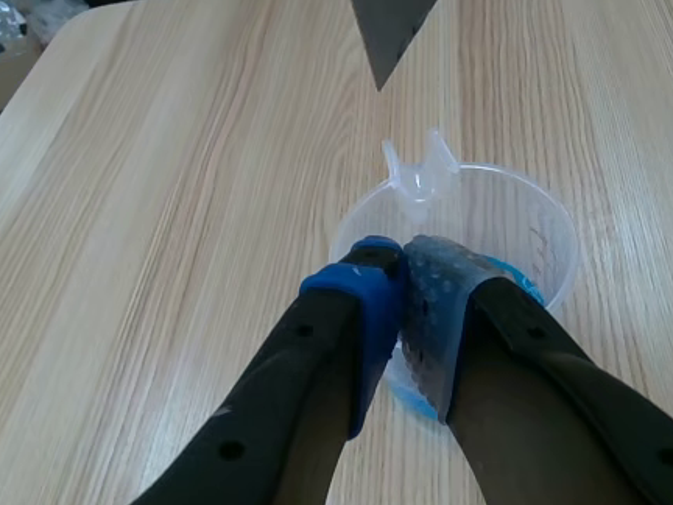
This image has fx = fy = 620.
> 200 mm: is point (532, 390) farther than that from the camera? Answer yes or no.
no
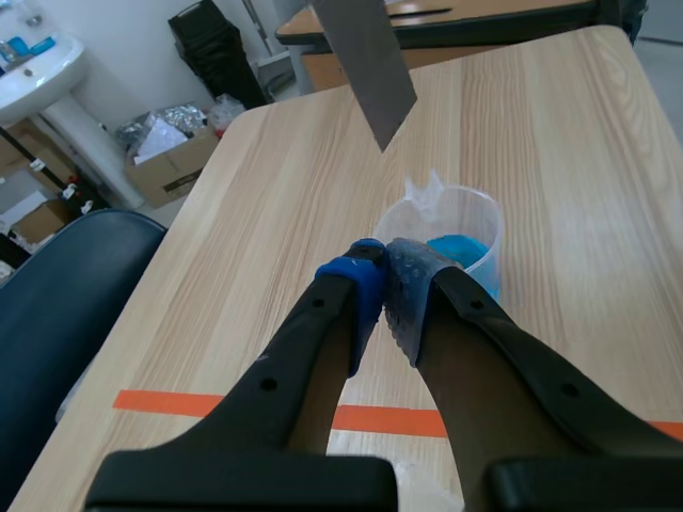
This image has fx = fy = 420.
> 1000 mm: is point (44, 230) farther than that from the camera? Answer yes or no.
yes
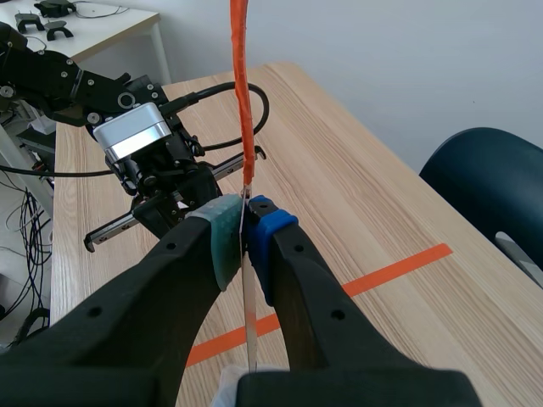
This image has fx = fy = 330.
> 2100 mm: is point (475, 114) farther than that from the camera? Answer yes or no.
no
